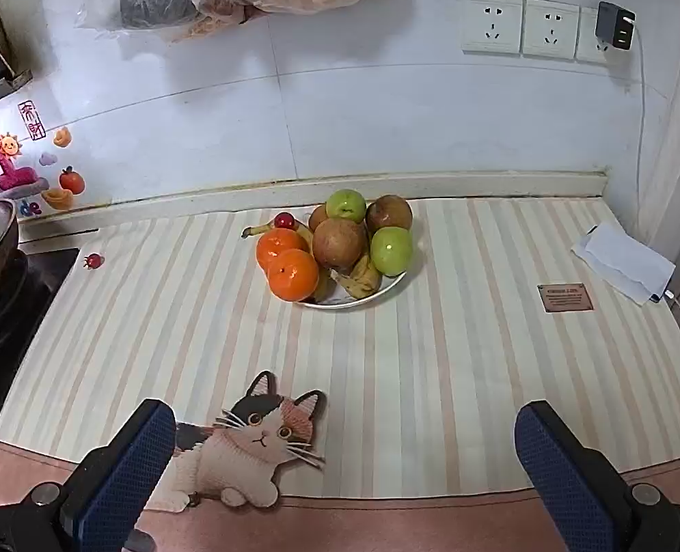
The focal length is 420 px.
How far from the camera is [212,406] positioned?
459 millimetres

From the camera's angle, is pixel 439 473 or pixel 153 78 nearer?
pixel 439 473

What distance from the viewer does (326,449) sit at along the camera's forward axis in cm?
41.0

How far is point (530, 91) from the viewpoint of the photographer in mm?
550

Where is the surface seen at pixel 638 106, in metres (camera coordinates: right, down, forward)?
(0.494, -0.285, 0.532)

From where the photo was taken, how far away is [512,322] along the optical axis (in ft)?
1.626

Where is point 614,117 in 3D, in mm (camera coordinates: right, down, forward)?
(451, -264, 557)

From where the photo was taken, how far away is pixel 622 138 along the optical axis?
581 millimetres

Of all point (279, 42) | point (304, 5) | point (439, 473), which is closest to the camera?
point (439, 473)

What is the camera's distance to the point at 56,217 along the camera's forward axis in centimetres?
73.9

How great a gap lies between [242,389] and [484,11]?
578 millimetres

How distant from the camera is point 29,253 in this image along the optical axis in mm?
731

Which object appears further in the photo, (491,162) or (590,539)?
(491,162)

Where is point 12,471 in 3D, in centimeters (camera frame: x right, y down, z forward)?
(-43.9, 25.9, 39.5)

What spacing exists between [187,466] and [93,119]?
57.0cm

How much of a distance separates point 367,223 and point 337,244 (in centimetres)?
7.2

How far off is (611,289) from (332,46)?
0.517 m

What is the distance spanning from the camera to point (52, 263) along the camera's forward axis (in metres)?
0.692

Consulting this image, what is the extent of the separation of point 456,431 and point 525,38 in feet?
1.709

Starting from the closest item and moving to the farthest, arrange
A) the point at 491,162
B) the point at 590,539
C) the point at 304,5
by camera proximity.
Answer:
1. the point at 590,539
2. the point at 304,5
3. the point at 491,162

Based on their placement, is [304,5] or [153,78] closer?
[304,5]

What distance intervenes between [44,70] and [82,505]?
0.743 m

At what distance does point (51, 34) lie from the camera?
1.555ft
